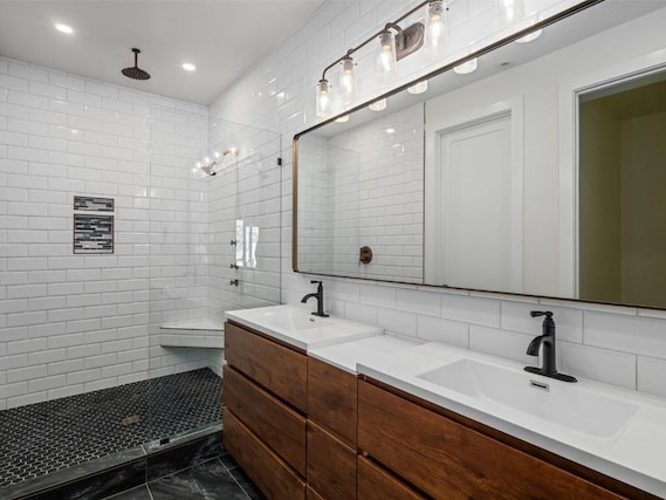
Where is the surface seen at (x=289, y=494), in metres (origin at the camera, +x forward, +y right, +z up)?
(1.55, -0.19, -1.05)

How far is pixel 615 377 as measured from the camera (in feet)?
3.49

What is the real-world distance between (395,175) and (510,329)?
838 millimetres

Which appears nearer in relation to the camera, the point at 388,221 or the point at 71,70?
the point at 388,221

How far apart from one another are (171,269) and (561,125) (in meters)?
2.48

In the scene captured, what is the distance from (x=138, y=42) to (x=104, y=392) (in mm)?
2751

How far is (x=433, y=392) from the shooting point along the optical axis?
981 mm

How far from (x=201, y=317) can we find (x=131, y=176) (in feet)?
4.96

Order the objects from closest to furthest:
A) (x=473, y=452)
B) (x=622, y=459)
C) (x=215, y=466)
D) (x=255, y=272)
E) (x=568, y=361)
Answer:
1. (x=622, y=459)
2. (x=473, y=452)
3. (x=568, y=361)
4. (x=215, y=466)
5. (x=255, y=272)

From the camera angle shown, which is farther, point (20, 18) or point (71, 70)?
point (71, 70)

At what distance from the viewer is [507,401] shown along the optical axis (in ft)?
3.84

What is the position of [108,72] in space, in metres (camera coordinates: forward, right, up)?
(2.92, -1.85, 1.46)

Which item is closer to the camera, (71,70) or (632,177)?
(632,177)

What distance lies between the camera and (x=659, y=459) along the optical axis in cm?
69

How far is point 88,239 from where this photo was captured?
3021 millimetres

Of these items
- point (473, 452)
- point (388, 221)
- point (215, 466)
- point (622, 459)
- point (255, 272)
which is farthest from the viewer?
point (255, 272)

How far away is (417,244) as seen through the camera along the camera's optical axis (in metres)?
1.61

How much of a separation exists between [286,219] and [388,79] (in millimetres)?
1133

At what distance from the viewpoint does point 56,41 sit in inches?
97.7

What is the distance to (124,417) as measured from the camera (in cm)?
252

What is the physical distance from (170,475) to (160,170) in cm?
202

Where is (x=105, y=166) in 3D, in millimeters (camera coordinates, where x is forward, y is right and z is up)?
(3101, -1986, 725)

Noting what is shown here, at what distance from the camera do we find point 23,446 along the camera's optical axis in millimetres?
2134
